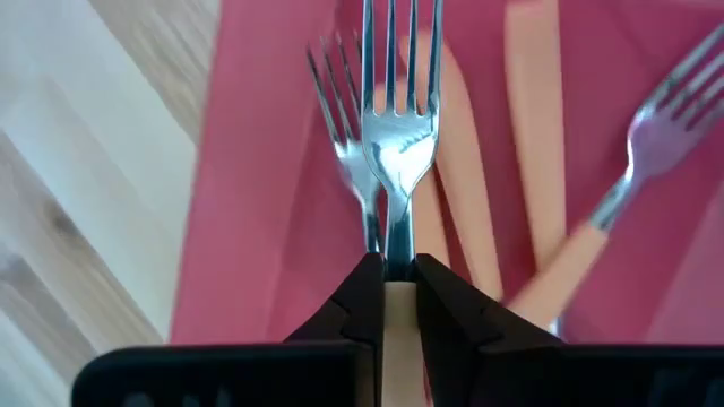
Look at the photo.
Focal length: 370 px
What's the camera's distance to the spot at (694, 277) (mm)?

around 145 mm

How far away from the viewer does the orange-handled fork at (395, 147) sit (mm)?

around 104 mm

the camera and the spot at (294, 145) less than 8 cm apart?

nope

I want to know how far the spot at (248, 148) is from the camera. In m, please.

around 0.176 m

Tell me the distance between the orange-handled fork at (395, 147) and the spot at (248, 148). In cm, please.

around 9.8 cm

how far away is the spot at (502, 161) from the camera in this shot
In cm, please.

around 14.9 cm

